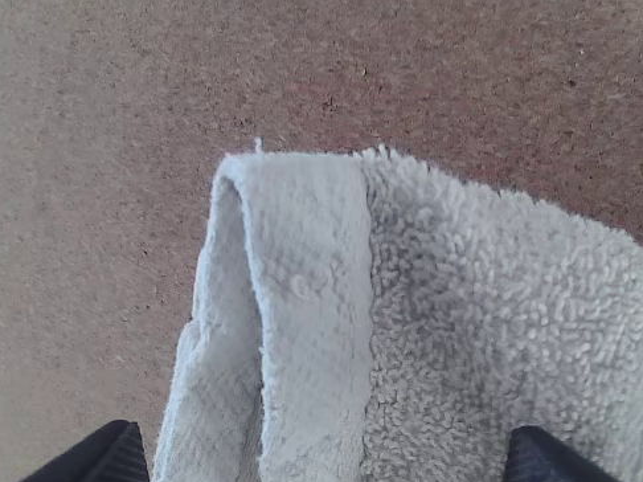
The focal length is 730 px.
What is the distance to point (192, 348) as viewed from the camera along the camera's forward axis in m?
0.113

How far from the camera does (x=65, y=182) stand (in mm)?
195

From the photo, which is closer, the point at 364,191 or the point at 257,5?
the point at 364,191

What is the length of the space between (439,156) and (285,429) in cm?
7.2

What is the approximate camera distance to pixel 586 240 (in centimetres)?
10.4

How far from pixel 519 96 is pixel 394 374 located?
0.222 feet

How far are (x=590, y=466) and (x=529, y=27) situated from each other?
0.098 metres

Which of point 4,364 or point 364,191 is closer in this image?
point 364,191

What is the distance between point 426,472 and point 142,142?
0.376 feet

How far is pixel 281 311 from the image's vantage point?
4.01 inches

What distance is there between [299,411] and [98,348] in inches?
4.30

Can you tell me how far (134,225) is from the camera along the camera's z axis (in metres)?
0.186

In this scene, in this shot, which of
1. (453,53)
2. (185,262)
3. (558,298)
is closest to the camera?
(558,298)

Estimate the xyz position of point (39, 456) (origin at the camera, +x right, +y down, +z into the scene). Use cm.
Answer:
(-9.3, 6.9, 21.3)

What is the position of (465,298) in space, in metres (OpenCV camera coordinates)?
(0.021, 0.008, 0.105)

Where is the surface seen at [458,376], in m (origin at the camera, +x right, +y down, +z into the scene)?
(0.021, 0.020, 0.108)

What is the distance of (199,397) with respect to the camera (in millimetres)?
112

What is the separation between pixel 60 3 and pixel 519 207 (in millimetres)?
152

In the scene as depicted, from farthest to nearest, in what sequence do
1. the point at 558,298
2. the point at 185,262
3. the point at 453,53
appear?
the point at 185,262
the point at 453,53
the point at 558,298

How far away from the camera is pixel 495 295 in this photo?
0.104 meters

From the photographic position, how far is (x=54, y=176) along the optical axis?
197mm

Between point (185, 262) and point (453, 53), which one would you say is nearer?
point (453, 53)

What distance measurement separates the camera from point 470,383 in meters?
0.107
